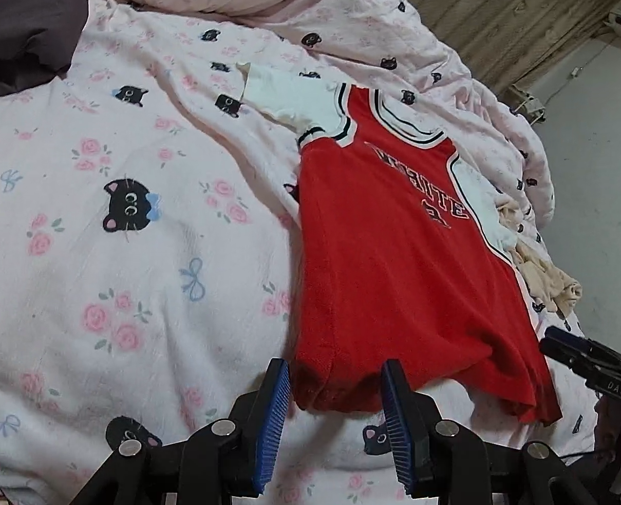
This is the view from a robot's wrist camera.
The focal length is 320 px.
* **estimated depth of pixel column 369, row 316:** 13.8cm.
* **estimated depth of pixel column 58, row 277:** 9.8cm.
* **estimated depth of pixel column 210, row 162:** 17.9cm.
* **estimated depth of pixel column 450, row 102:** 58.4cm.
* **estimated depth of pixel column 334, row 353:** 11.7cm.
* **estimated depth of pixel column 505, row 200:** 54.3cm.
